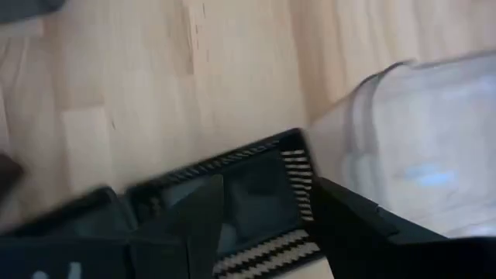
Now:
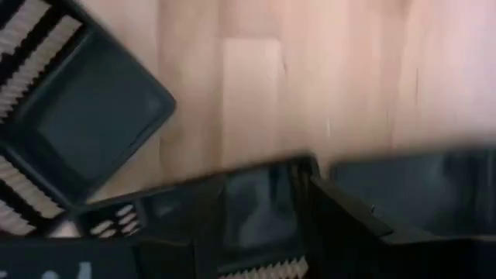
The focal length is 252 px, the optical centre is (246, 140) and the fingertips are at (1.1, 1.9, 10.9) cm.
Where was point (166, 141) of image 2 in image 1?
[24, 202]
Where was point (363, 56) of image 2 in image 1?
[169, 108]
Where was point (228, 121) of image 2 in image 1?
[75, 173]
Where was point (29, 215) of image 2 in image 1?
out of view
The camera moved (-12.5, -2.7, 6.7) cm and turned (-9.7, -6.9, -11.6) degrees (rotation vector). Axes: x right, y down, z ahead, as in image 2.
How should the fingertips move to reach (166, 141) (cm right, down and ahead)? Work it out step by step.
Same point in image 1: (24, 202)
Lens distortion: small
Without the rotation = (24, 202) rotated by (9.7, 6.9, 11.6) degrees = (72, 117)
Shift in x = 72 − 166 = -94 px
Pixels from centre = 72 − 246 = -174 px
Depth = (focal length × move right − pixels from centre × move ahead) ÷ shift = (252 × (-12.5) − (-174) × 6.7) ÷ (-94) = (-3150 − (-1165.8)) ÷ (-94) = -1984.2 ÷ (-94) = 21.1 cm
Right of the camera = (x − centre x) × depth ÷ focal length = (166 − 246) × 21.1 ÷ 252 = -6.7 cm
Down from the camera = (y − centre y) × depth ÷ focal length = (141 − 140) × 21.1 ÷ 252 = 0.1 cm
From the fingertips = (right, down, depth) − fingertips = (-6.7, 0.1, 21.1) − (1.1, 1.9, 10.9) = (-7.8, -1.8, 10.2) cm
Would the fingertips close on that exact spot? no
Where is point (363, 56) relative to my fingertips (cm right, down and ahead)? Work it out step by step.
Same point in image 1: (169, 108)
Lens distortion: small
Without the rotation = (169, 108) rotated by (9.7, 6.9, 11.6) degrees = (211, 53)
Shift in x = 211 − 363 = -152 px
Pixels from centre = 211 − 246 = -35 px
Depth = (focal length × move right − pixels from centre × move ahead) ÷ shift = (252 × (-12.5) − (-35) × 6.7) ÷ (-152) = (-3150 − (-234.5)) ÷ (-152) = -2915.5 ÷ (-152) = 19.2 cm
Right of the camera = (x − centre x) × depth ÷ focal length = (363 − 246) × 19.2 ÷ 252 = 8.9 cm
Down from the camera = (y − centre y) × depth ÷ focal length = (56 − 140) × 19.2 ÷ 252 = -6.4 cm
From the fingertips = (right, down, depth) − fingertips = (8.9, -6.4, 19.2) − (1.1, 1.9, 10.9) = (7.8, -8.3, 8.3) cm
Would the fingertips close on that exact spot? no
